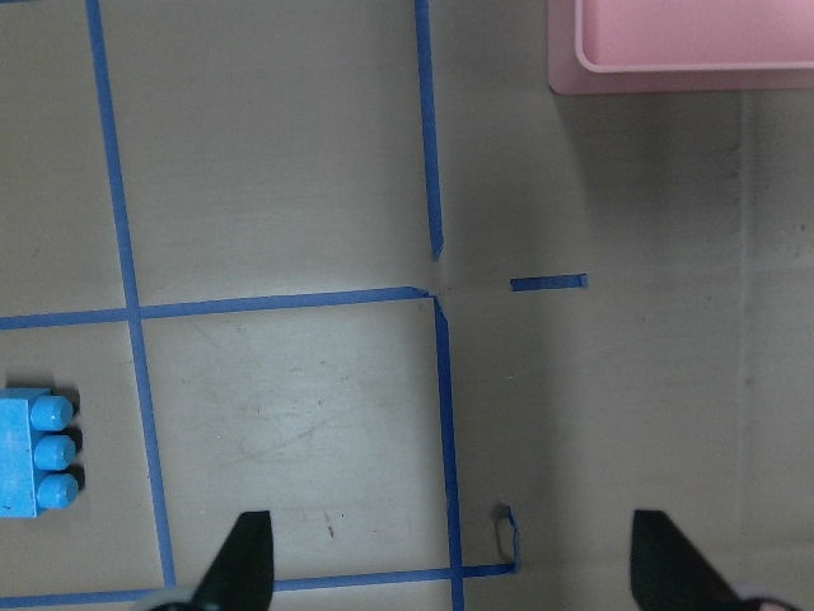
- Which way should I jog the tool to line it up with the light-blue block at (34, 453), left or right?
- left
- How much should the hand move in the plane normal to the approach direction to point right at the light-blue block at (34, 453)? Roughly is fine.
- 30 cm left, 9 cm down
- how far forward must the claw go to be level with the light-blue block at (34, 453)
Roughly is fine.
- 28 cm
